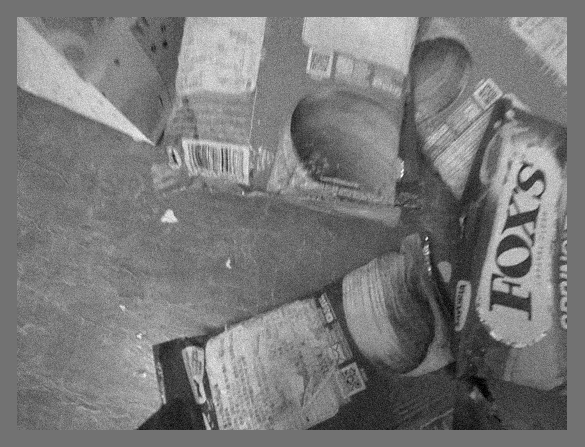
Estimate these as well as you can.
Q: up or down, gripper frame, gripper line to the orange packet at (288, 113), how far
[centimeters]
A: up: 8.3 cm
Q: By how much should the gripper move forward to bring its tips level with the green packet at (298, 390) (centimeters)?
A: about 3.4 cm
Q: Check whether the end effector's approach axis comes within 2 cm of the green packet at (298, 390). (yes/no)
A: no
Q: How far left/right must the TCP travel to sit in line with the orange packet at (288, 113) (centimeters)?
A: left: 1.3 cm
